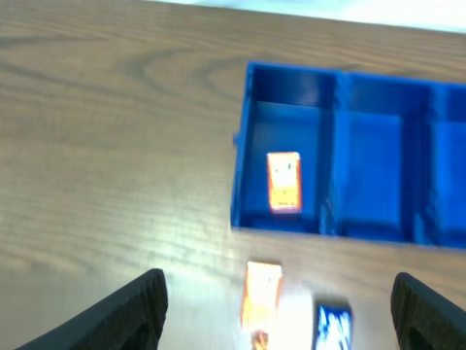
Q: Based on this wrist cam shot, is the tray at (x=426, y=233) left of where the TCP is now?
A: nope
Q: Please tell me the depth of the orange candy at (x=282, y=182) as seen from the camera. Tell me briefly.
A: Roughly 35.3 cm from the viewpoint.
Q: Robot self-check: advance 40 cm in gripper direction; still short of the tray at (x=426, y=233)?
A: nope
